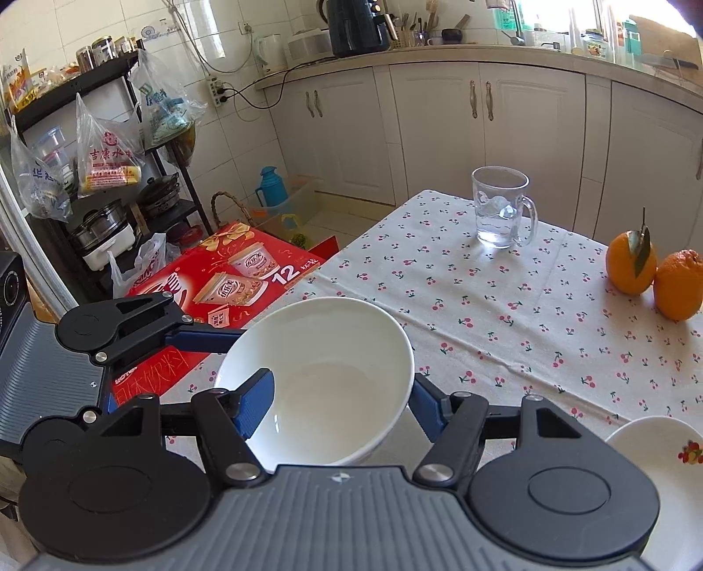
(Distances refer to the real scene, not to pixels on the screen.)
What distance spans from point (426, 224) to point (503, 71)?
79.2 cm

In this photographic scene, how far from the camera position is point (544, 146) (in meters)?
0.846

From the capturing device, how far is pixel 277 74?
1355mm

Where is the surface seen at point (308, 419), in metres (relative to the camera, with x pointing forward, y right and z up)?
(0.156, -0.016, -0.059)

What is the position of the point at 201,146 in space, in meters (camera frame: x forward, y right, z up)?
(1.463, -0.725, 0.809)

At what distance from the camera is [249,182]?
5.711 ft

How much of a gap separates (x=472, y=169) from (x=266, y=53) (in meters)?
1.244

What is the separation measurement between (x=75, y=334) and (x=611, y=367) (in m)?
0.450

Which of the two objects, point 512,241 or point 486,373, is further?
point 512,241

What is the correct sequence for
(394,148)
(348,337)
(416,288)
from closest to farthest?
(348,337) < (416,288) < (394,148)

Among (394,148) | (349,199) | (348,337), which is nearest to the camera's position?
(348,337)

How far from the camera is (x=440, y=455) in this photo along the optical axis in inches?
2.53

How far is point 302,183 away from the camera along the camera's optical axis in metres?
1.754

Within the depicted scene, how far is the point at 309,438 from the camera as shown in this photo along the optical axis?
0.150 m

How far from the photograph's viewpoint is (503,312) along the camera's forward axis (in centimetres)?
33.4

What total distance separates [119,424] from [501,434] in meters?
0.109

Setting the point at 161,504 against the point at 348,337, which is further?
the point at 348,337

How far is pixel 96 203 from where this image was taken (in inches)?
44.37

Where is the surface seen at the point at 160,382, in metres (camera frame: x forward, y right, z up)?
(0.389, -0.247, -0.110)

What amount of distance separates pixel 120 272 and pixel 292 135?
3.938 ft

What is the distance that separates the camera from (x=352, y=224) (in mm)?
1689

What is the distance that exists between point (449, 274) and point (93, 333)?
1.250 feet

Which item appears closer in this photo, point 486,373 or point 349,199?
point 486,373
